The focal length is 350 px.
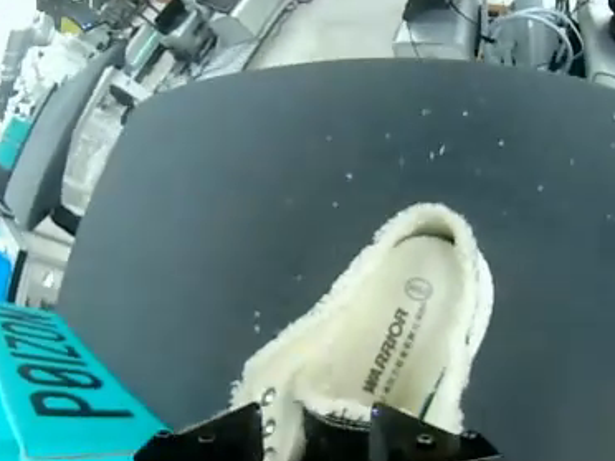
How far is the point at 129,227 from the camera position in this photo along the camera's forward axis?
41.4cm

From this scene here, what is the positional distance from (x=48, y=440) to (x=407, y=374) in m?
0.248

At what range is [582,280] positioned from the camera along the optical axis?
161mm

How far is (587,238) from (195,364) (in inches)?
12.52

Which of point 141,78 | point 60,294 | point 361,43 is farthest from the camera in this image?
point 141,78

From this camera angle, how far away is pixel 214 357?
27.2 cm

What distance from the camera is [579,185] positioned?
179 millimetres

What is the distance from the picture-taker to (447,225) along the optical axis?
6.75 inches

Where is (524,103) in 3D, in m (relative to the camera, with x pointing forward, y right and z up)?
(0.216, 0.161, 0.103)

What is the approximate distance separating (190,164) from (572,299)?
1.260 ft

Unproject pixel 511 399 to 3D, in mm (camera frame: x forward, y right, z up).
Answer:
(159, 119, -93)

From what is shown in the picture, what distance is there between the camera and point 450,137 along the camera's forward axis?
0.777 ft

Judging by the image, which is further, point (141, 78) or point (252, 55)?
point (141, 78)

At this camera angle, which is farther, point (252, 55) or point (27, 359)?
point (252, 55)

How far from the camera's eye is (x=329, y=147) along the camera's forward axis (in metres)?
0.288

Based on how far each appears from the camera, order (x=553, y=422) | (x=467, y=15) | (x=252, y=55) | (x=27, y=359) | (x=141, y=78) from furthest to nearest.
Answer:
1. (x=141, y=78)
2. (x=252, y=55)
3. (x=467, y=15)
4. (x=27, y=359)
5. (x=553, y=422)

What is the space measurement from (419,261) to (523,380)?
95mm

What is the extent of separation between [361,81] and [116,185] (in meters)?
0.392

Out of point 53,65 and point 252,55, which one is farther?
point 53,65

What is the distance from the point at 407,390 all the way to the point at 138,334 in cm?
29.3

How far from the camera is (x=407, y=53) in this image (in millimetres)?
916

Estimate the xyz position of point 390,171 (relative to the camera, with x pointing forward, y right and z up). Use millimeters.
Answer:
(251, 61, 45)

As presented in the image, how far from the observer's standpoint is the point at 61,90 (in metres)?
1.394
